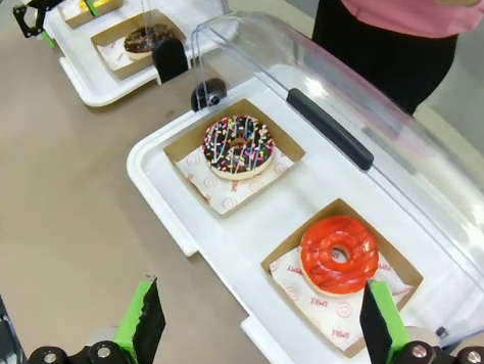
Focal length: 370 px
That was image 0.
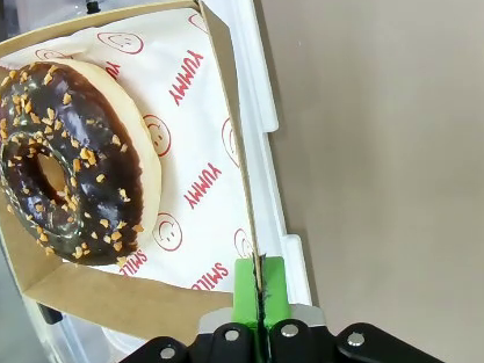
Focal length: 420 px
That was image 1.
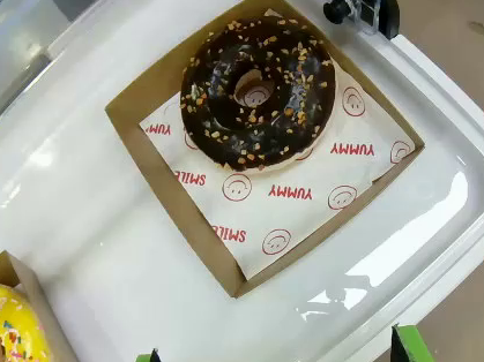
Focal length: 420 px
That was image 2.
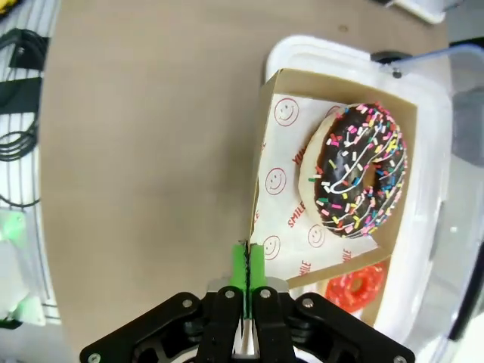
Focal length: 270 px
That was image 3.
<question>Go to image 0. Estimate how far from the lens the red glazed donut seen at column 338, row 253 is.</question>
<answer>Approx. 40.6cm.</answer>
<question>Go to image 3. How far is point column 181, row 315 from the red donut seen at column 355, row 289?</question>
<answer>Approx. 29.8cm.</answer>
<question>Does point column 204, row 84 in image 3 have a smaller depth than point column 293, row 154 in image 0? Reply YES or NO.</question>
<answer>YES.</answer>
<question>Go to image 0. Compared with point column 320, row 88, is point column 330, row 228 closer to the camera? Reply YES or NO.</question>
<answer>NO.</answer>
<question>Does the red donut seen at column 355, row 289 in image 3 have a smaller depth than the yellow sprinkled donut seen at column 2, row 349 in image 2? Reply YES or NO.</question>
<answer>NO.</answer>
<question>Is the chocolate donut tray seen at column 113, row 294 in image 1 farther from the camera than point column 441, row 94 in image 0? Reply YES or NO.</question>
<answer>NO.</answer>
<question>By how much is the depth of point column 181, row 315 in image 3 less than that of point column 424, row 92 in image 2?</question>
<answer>13.3cm.</answer>
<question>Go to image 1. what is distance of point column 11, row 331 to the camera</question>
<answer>Approx. 243.9cm.</answer>
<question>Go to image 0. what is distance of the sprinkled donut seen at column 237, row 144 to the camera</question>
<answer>Approx. 47.7cm.</answer>
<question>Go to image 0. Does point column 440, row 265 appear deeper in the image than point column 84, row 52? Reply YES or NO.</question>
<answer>NO.</answer>
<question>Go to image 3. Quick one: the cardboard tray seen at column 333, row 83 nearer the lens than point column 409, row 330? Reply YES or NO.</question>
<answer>YES.</answer>
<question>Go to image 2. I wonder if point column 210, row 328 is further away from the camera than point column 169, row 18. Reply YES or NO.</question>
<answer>NO.</answer>
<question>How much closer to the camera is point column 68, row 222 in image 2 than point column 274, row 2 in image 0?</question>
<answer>189.6cm.</answer>
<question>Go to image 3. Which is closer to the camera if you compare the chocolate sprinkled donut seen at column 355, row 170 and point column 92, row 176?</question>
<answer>The chocolate sprinkled donut seen at column 355, row 170.</answer>
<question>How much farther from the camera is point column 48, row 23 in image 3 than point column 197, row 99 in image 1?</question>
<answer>17.6cm.</answer>
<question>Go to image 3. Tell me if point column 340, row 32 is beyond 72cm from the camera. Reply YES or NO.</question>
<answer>NO.</answer>
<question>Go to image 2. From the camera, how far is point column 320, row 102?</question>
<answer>Approx. 21.6cm.</answer>
